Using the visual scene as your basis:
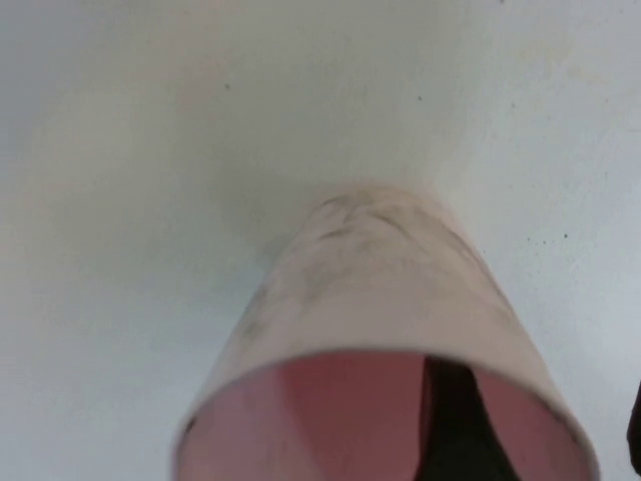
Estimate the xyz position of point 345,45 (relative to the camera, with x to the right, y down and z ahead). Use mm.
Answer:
(6, -50, 151)

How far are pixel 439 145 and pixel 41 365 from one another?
16.1 cm

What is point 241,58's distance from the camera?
15.5cm

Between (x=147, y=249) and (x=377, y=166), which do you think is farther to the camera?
(x=147, y=249)

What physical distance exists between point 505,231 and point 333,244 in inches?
2.41

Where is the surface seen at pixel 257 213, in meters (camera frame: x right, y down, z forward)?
(-0.019, -0.009, 0.179)

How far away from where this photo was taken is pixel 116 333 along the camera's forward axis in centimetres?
20.8

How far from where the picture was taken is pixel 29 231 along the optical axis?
19.0 cm

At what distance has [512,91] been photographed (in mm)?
153

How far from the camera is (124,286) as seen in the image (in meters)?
0.198

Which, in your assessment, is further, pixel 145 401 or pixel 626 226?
pixel 145 401

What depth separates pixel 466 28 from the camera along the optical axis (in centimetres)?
14.6

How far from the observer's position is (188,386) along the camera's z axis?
0.713ft

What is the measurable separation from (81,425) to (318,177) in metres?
0.142

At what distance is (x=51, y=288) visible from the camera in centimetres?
20.1

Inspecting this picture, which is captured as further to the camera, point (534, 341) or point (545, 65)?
point (534, 341)
